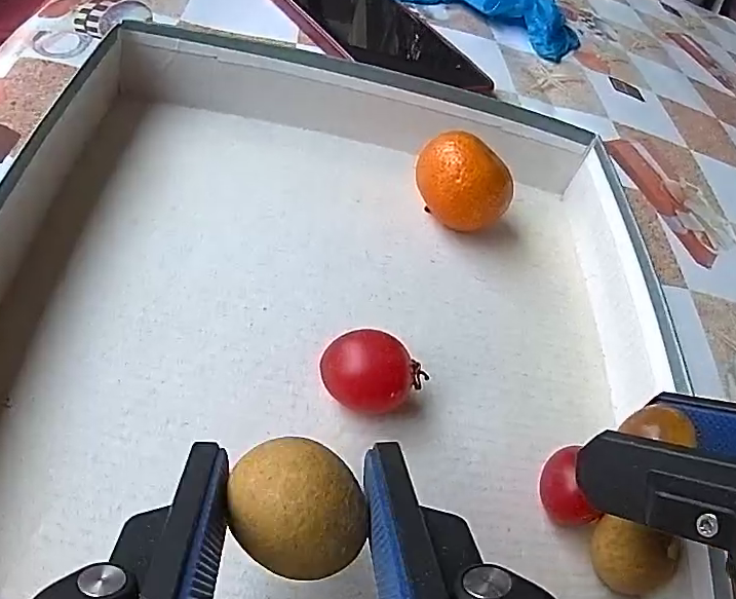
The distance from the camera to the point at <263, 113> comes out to 25.3 cm.
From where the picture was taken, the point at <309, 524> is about 10.3 cm away.
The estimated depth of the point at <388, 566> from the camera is 9.1 cm.
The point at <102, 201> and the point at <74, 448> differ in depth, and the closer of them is the point at <74, 448>.
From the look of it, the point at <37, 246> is 18.4 cm from the camera.
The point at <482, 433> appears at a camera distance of 18.5 cm.
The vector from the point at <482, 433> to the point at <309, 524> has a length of 9.4 cm.
